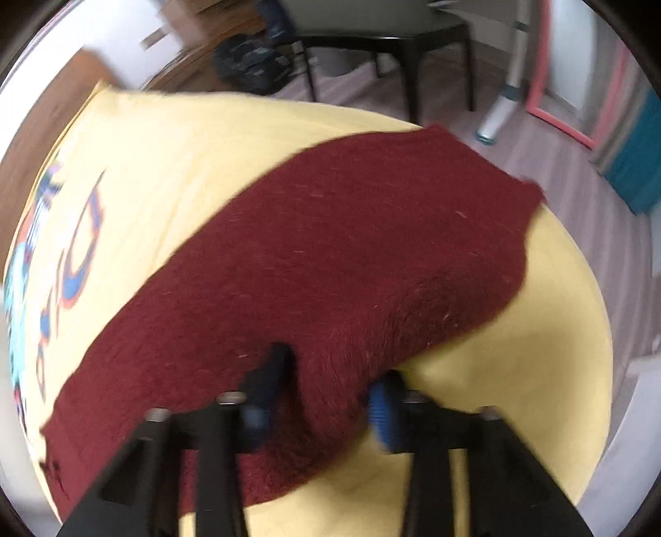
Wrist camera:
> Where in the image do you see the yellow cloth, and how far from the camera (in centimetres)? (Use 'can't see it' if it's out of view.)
column 495, row 393, 8 cm
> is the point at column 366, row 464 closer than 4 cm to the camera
No.
